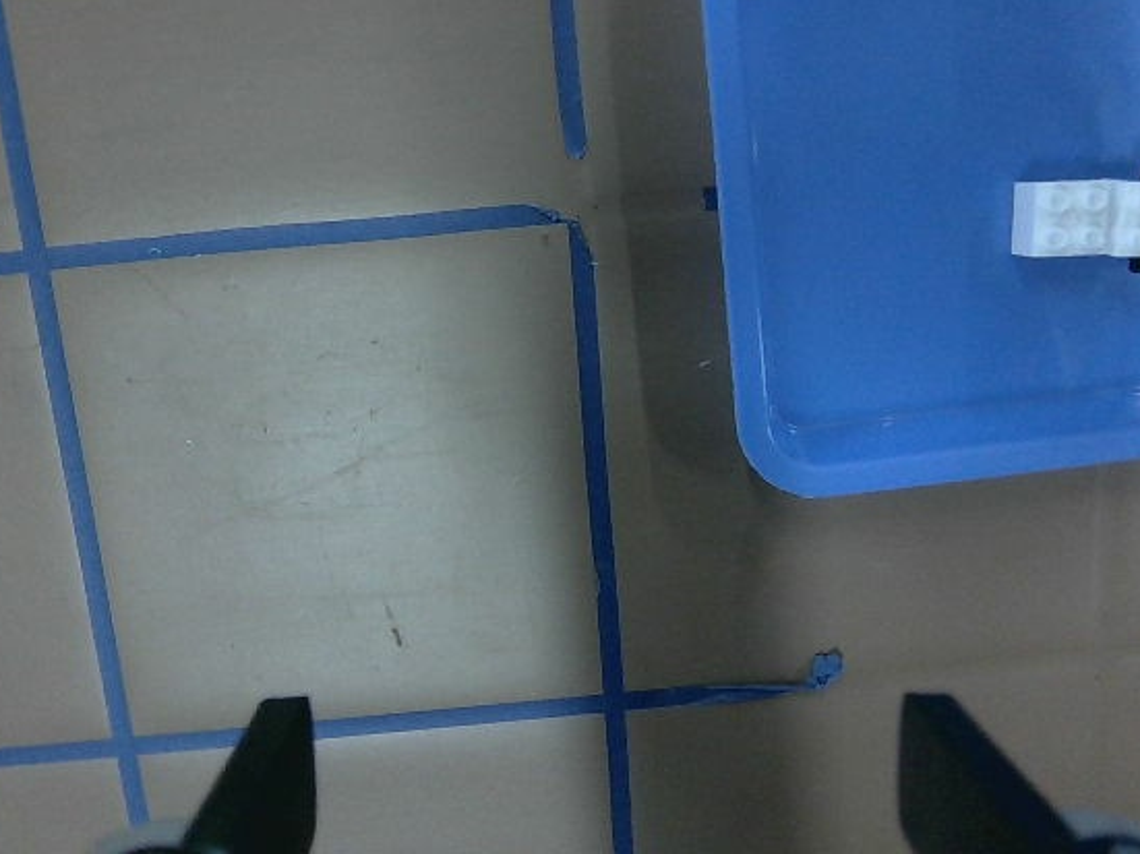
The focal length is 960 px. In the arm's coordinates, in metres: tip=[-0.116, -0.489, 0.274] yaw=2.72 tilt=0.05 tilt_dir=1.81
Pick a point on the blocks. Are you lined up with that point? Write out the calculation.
Blocks: at (1070, 218)
Where the gripper would land: (549, 394)
Error right in the image ≈ 0.223 m
Error up in the image ≈ 0.075 m
Image right, in the arm's axes = (cos(yaw), sin(yaw)) = (cos(2.72), sin(2.72)) = (-0.912, 0.409)
Image up, in the arm's axes = (-sin(yaw), cos(yaw)) = (-0.409, -0.912)
Move = error right × image right + error up × image up = 0.223 × (-0.912, 0.409) + 0.075 × (-0.409, -0.912) = (-0.234, 0.023) m
Goal = tip + move = (-0.116, -0.489) + (-0.234, 0.023) = (-0.350, -0.466) m
Distance to move = √((-0.234)² + 0.023²) = 0.235 m
Lined up (within 0.02 m)? 0.235 ≥ 0.02, so no
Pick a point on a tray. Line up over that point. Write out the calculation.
Tray: at (905, 170)
Where the gripper would land: (549, 394)
Error right in the image ≈ 0.158 m
Error up in the image ≈ 0.097 m
Image right, in the arm's axes = (cos(yaw), sin(yaw)) = (cos(2.72), sin(2.72)) = (-0.912, 0.409)
Image up, in the arm's axes = (-sin(yaw), cos(yaw)) = (-0.409, -0.912)
Move = error right × image right + error up × image up = 0.158 × (-0.912, 0.409) + 0.097 × (-0.409, -0.912) = (-0.184, -0.024) m
Goal = tip + move = (-0.116, -0.489) + (-0.184, -0.024) = (-0.300, -0.513) m
Distance to move = √((-0.184)² + (-0.024)²) = 0.186 m
Already lined up (within 0.02 m)? 0.186 ≥ 0.02, so no
